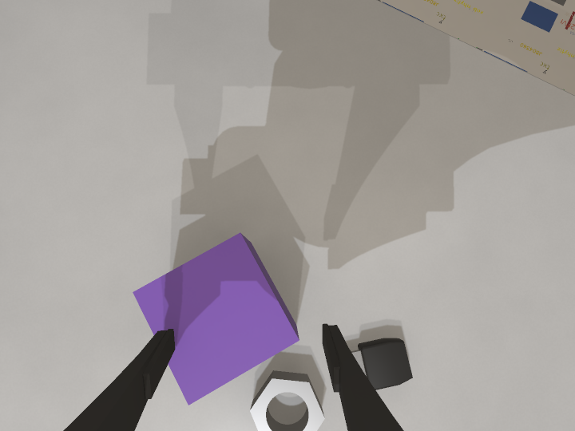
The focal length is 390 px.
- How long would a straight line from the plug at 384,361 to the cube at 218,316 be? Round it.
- I'd say 3in.
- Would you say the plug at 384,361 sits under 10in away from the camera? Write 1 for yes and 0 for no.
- 1
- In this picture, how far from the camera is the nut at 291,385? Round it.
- Maybe 6in.
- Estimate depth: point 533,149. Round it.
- Approximately 7in.
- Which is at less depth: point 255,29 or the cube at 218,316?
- The cube at 218,316, by the look of it.
